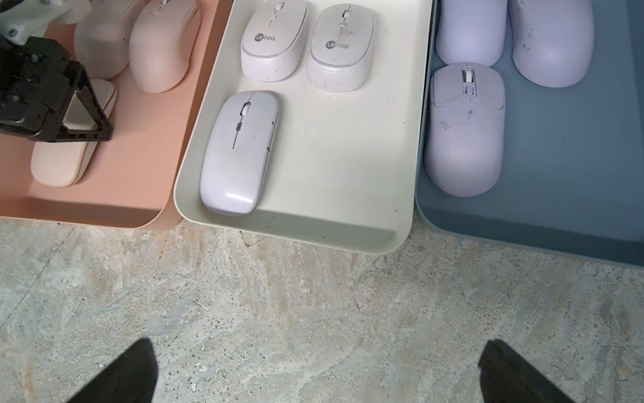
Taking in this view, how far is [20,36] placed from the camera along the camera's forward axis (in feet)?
0.752

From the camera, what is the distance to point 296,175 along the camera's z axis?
304 mm

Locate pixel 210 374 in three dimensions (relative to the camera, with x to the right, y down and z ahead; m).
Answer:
(-0.087, 0.124, 0.269)

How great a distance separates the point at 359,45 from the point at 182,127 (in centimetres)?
19.0

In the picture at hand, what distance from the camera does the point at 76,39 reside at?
334mm

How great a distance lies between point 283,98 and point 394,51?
0.390 ft

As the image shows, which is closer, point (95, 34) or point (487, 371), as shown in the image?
point (487, 371)

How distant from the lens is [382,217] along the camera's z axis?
0.288 meters

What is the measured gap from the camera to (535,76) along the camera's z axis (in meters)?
0.290

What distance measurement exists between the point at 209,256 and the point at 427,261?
0.183 metres

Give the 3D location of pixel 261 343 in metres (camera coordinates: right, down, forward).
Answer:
(-0.048, 0.103, 0.272)

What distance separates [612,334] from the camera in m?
0.254

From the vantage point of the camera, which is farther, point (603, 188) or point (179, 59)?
point (179, 59)

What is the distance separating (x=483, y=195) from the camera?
0.929ft

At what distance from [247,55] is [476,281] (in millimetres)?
271

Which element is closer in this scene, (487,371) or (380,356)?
(487,371)

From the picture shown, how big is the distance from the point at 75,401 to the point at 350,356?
0.216 metres

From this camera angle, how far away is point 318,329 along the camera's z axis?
27.0 cm

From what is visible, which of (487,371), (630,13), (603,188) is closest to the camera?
(487,371)

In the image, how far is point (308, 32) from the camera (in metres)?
0.341

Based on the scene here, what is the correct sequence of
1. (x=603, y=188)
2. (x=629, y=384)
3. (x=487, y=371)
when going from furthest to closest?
1. (x=603, y=188)
2. (x=629, y=384)
3. (x=487, y=371)

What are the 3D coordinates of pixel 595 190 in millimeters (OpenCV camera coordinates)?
(219, -10, 277)

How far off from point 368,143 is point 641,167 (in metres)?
0.218
